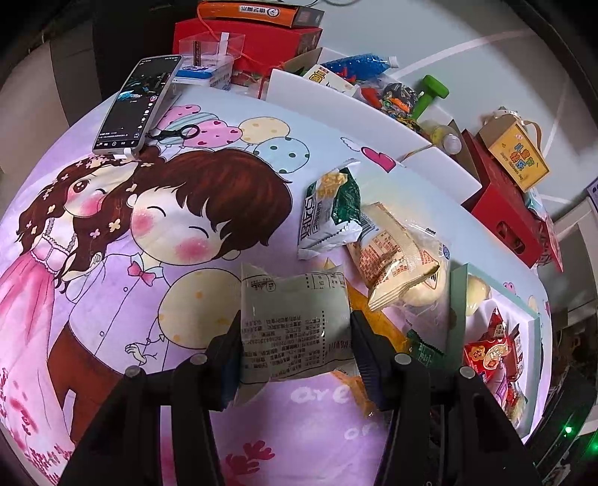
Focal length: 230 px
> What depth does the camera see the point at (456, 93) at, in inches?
14.9
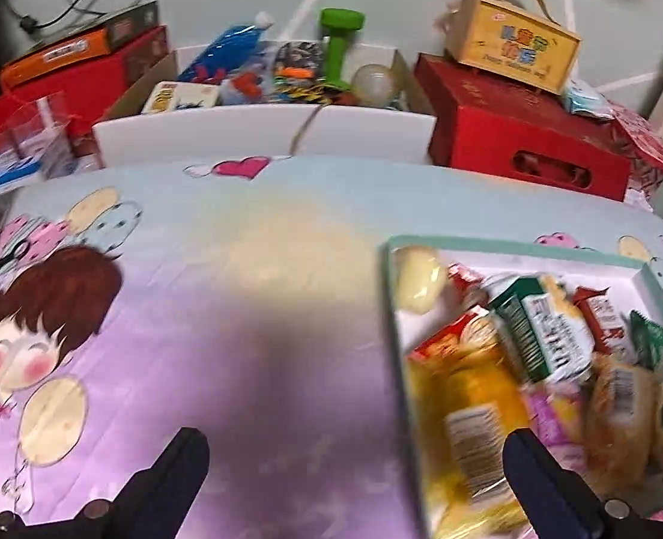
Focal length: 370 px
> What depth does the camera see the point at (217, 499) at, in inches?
6.6
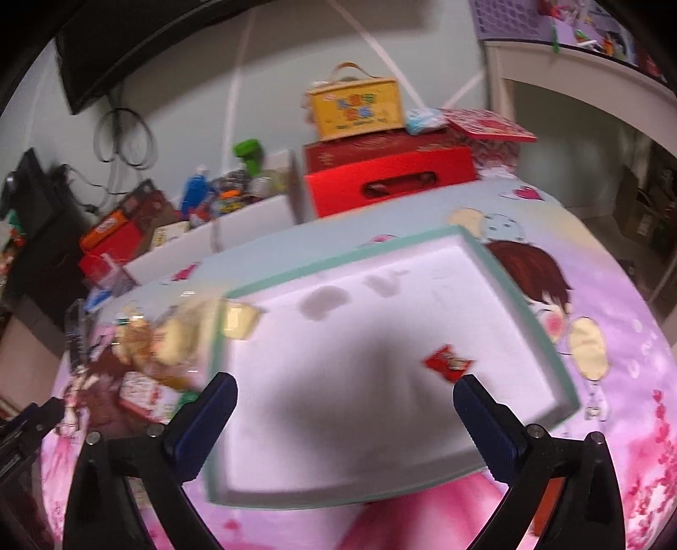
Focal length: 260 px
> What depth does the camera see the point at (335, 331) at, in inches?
10.0
